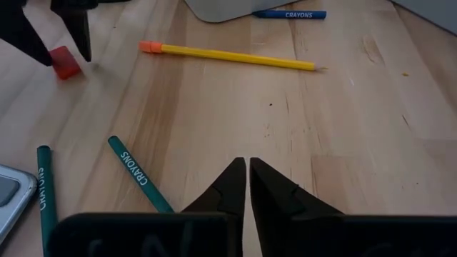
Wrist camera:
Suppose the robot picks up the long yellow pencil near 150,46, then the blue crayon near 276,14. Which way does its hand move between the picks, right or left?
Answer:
Right.
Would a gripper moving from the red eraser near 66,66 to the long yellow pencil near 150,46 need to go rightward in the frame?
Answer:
Yes.
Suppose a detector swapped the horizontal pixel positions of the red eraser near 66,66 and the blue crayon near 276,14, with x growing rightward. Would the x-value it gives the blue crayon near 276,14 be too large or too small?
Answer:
Too small.
